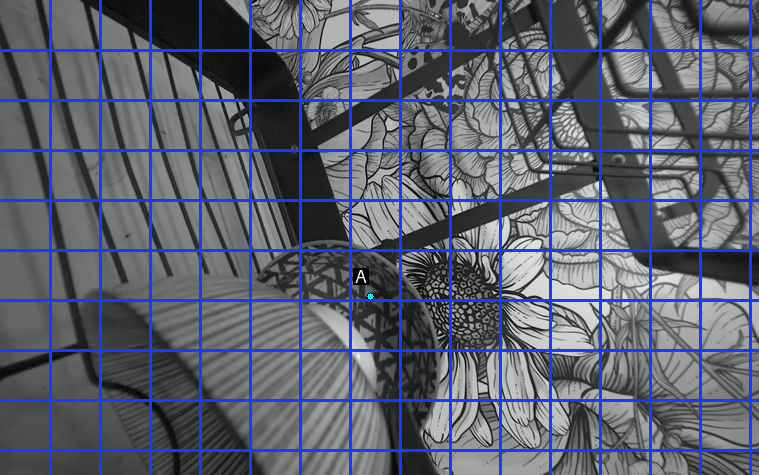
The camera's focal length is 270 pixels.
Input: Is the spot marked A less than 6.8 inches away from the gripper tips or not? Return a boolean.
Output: True
